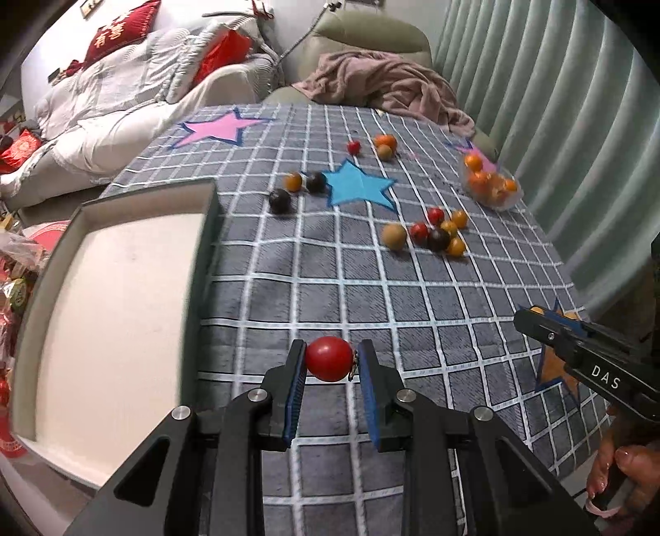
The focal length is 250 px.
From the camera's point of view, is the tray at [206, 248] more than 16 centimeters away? Yep.
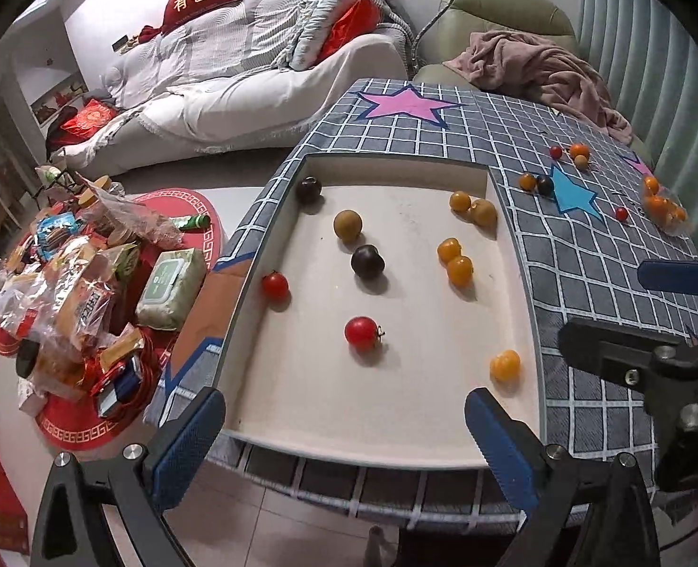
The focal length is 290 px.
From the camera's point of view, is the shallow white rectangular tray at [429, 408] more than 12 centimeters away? Yep.
